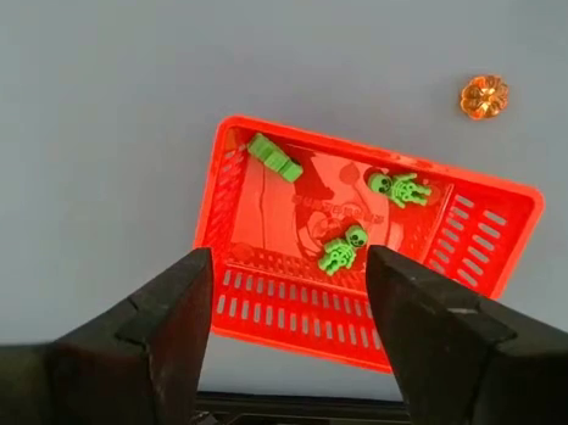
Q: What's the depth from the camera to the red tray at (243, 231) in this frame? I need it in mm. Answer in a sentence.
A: The range from the camera to the red tray at (243, 231) is 244 mm.
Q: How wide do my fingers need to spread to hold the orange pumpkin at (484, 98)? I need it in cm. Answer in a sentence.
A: To grasp the orange pumpkin at (484, 98), the gripper must open about 2.4 cm.
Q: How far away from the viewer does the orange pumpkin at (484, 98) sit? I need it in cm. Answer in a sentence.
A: Looking through the camera, the orange pumpkin at (484, 98) is about 20.8 cm away.
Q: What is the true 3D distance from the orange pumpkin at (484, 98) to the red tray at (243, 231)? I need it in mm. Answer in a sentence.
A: Between the orange pumpkin at (484, 98) and the red tray at (243, 231), the distance is 153 mm.
